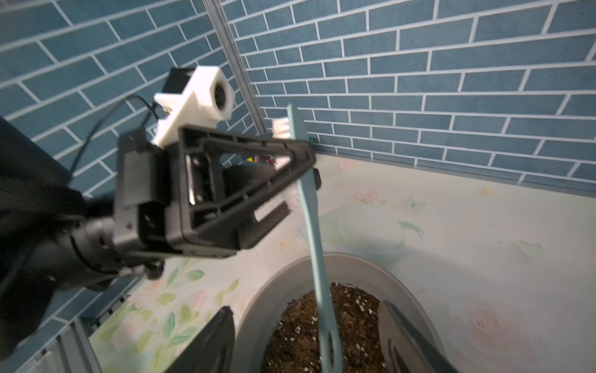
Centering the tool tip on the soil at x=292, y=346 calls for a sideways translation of 1.0 centimeters to the left.
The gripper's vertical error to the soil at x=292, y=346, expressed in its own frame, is 18.6 centimeters down.
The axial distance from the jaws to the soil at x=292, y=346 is 9.0 centimeters.
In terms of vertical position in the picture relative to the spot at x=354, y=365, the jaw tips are further up.
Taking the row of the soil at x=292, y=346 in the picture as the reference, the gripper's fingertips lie above it.
